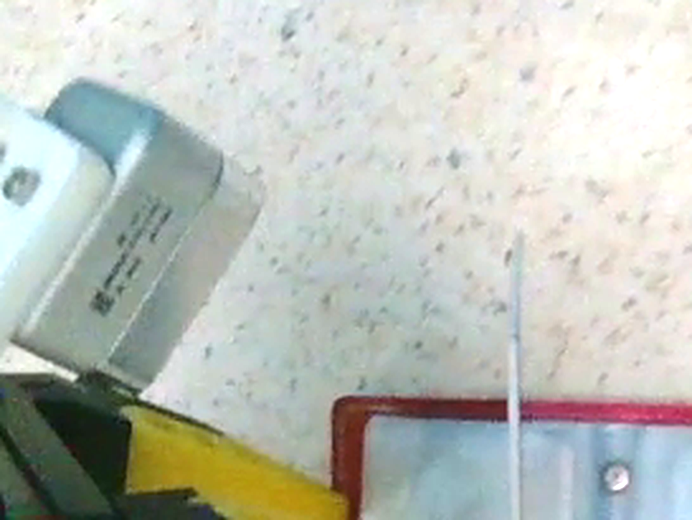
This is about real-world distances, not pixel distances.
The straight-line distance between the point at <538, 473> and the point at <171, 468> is 8 centimeters.
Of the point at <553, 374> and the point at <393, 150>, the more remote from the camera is the point at <393, 150>.
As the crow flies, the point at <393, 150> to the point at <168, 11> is 10 centimeters.
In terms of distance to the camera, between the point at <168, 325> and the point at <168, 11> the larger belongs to the point at <168, 11>.
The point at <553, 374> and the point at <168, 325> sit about 9 centimeters from each other.
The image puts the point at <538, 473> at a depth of 21 centimeters.
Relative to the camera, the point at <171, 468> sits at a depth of 22 centimeters.
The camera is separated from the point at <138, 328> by 16 centimeters.
